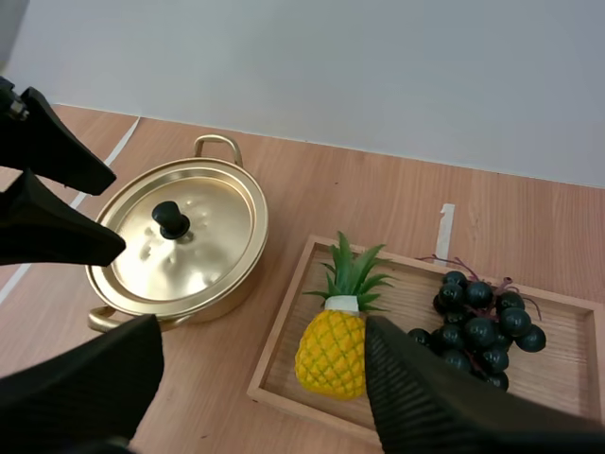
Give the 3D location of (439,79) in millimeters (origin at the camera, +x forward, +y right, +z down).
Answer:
(351, 129, -145)

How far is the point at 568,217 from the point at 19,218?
0.460m

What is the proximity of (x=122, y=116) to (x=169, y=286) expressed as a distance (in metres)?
0.374

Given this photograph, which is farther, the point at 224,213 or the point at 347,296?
the point at 224,213

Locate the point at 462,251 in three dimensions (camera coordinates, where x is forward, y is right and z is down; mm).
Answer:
(371, 161, 21)

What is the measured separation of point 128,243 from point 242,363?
0.153 meters

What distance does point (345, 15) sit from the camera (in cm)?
32.9

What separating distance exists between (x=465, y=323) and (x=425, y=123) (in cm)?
22.4

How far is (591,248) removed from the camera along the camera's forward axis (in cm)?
35.6

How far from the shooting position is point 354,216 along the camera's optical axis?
41.1 centimetres

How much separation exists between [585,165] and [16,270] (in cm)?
63.8

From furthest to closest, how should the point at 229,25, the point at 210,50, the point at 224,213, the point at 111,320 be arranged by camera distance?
the point at 210,50, the point at 229,25, the point at 224,213, the point at 111,320

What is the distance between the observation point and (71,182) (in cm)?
26.7

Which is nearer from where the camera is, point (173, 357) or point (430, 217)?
point (173, 357)

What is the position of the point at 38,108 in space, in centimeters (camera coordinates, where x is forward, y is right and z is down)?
(22.8, -16.7, -7.7)

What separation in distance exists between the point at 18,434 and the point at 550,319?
36.8 cm

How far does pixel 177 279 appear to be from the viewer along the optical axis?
0.309m

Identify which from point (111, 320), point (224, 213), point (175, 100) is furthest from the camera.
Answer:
point (175, 100)

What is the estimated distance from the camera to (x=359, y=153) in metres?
0.461

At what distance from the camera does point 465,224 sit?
38.7 centimetres

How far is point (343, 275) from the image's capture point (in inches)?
12.20

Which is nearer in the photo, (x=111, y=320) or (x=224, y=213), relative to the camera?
(x=111, y=320)

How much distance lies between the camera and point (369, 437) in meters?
0.270
